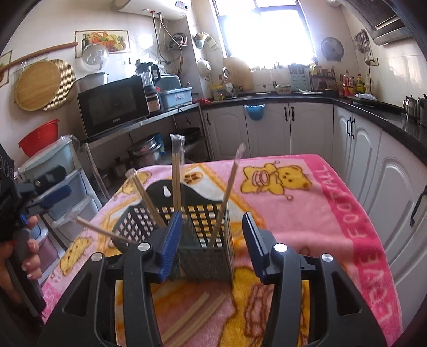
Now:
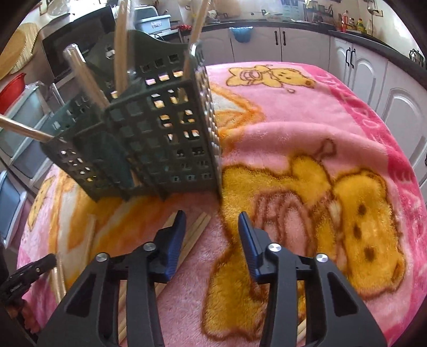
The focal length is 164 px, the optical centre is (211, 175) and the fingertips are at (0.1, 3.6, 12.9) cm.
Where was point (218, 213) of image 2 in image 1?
[230, 293]
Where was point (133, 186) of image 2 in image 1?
[180, 275]
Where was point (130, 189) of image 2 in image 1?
[175, 275]
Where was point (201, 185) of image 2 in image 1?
[221, 278]
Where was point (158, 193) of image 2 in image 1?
[195, 280]
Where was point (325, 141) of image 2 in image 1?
[303, 249]
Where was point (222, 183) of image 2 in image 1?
[233, 277]
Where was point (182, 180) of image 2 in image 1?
[211, 276]
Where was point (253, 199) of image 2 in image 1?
[250, 287]
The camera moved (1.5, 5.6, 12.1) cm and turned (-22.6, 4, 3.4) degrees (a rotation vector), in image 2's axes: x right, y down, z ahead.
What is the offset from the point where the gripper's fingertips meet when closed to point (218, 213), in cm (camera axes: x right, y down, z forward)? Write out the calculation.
Match in image 1: (230, 293)
Lens distortion: too large to triangulate
Depth by eye ≈ 14.1 cm
Right of the camera = (x - centre x) × depth / focal length = (218 - 211) × 14.1 / 164 = 0.6 cm
Down from the camera = (y - centre y) × depth / focal length = (213 - 175) × 14.1 / 164 = 3.3 cm
From the fingertips = (right, down, depth) - fingertips = (0.6, 3.3, 14.1) - (0.1, 3.6, 12.9) = (0.5, -0.3, 1.2) cm
Between the fingers? maybe
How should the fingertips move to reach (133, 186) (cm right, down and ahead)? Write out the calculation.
Match in image 1: (180, 275)
Lens distortion: noticeable, but triangulation still works here
Without the rotation = (180, 275) rotated by (22.6, -4, -3.4) degrees = (177, 203)
Parallax in x = 177 - 133 = 44 px
Pixels from centre = 177 - 211 = -34 px
Depth = (focal length × move right - pixels from centre × move ahead) / parallax = (164 × 1.5 - (-34) × 12.1) / 44 = (246 - (-411.4)) / 44 = 657.4 / 44 = 14.9 cm
Right of the camera ≈ -7.7 cm
Down from the camera ≈ 1.0 cm
From the fingertips = (right, down, depth) - fingertips = (-7.7, 1.0, 14.9) - (0.1, 3.6, 12.9) = (-7.8, -2.6, 2.0) cm
Between the fingers? no
